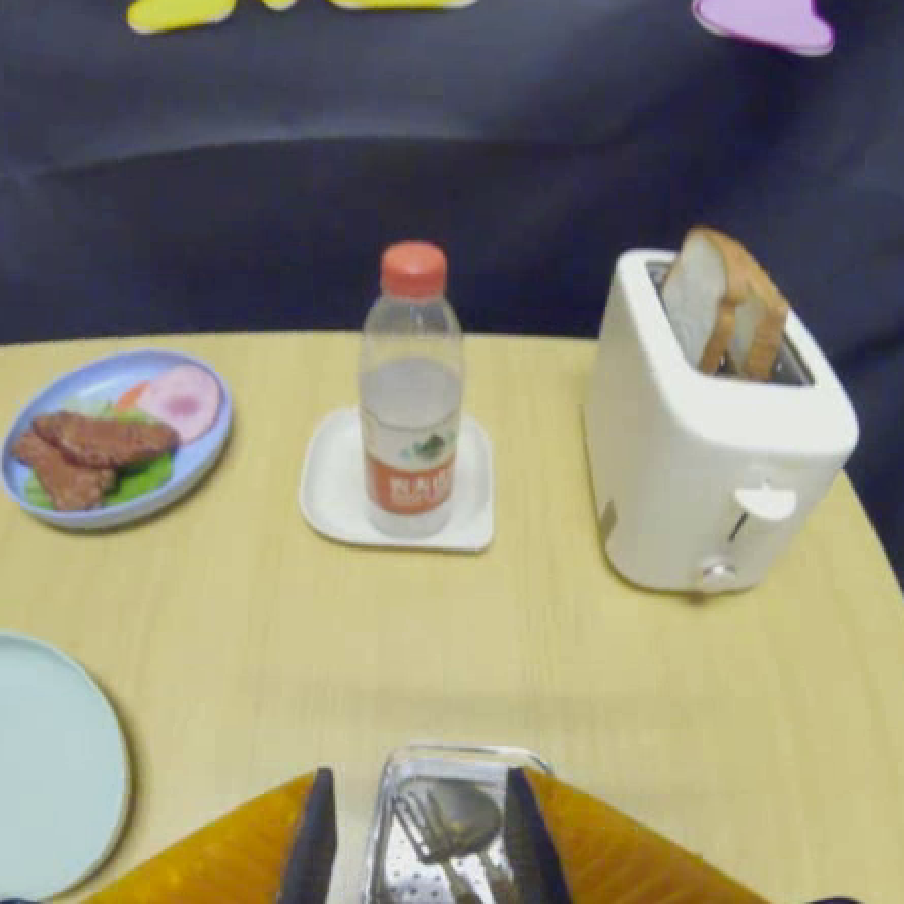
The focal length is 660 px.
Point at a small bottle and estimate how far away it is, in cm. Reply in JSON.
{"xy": [415, 336], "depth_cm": 31.9}
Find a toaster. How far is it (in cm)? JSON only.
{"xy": [722, 447], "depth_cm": 31.2}
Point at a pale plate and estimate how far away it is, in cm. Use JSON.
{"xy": [334, 462], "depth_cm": 50.9}
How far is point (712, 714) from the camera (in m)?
0.367
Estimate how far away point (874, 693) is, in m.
0.364
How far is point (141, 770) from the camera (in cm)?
33.7
